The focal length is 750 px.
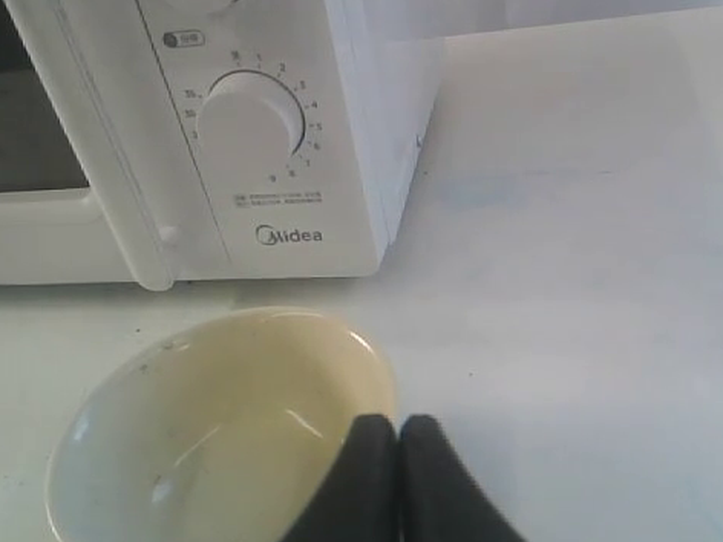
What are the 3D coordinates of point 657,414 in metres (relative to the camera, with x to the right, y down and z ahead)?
(0.124, 0.060, 0.313)

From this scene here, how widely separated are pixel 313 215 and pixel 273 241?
0.03 meters

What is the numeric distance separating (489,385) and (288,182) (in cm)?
13.8

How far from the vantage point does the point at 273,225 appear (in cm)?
39.4

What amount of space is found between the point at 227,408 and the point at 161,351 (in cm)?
4.3

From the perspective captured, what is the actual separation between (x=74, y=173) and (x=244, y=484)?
199 millimetres

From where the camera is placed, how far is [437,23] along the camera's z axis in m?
0.60

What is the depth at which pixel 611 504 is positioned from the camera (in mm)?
283

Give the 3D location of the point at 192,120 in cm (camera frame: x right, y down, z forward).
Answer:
(-8.0, -7.1, 36.0)

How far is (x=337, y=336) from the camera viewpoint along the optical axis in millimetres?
316

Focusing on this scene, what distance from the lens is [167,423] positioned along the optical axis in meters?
0.33

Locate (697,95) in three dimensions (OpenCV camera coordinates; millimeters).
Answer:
(242, -126, 542)

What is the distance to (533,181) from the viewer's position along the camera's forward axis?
1.586ft

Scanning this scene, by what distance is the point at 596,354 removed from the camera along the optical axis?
0.35 metres

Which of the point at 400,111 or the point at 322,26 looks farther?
the point at 400,111

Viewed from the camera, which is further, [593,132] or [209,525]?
[593,132]

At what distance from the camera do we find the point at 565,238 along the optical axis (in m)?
0.43

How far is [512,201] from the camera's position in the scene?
1.534 ft

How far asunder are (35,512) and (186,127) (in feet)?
0.60

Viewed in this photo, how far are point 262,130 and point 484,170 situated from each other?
0.20 metres
